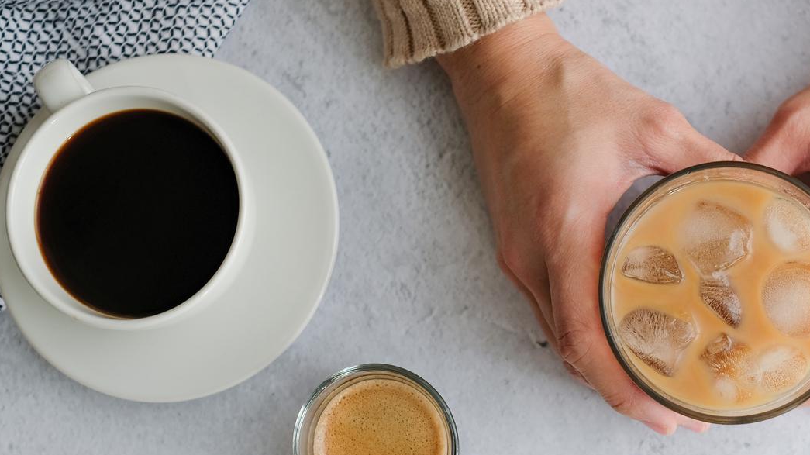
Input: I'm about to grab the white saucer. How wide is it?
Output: Around 5.8 in.
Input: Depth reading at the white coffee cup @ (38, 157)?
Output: Around 18.3 in.
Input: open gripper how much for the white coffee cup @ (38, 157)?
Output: Around 3.7 in.
